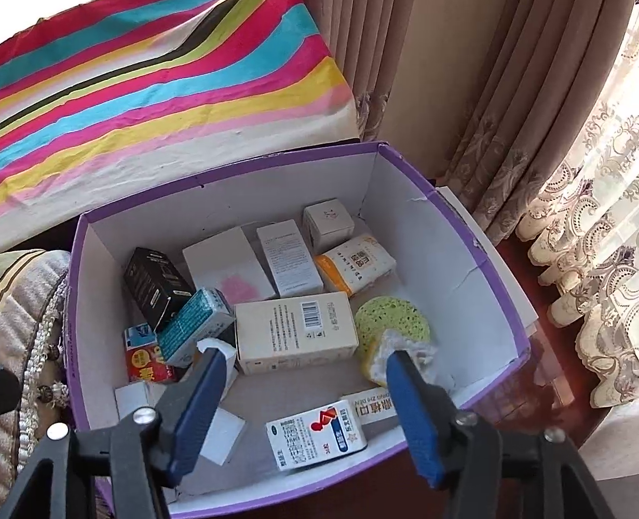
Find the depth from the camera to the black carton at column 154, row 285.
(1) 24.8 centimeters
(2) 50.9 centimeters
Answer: 1
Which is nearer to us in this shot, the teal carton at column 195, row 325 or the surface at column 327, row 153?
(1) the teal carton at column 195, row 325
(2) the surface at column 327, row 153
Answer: 1
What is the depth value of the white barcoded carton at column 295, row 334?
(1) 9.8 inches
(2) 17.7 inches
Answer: 1
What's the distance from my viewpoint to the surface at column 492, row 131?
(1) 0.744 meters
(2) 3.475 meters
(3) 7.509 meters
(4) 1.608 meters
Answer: 1
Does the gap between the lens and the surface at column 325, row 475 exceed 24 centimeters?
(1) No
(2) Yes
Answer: 1
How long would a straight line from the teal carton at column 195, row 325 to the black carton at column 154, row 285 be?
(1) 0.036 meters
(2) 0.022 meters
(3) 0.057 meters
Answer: 3
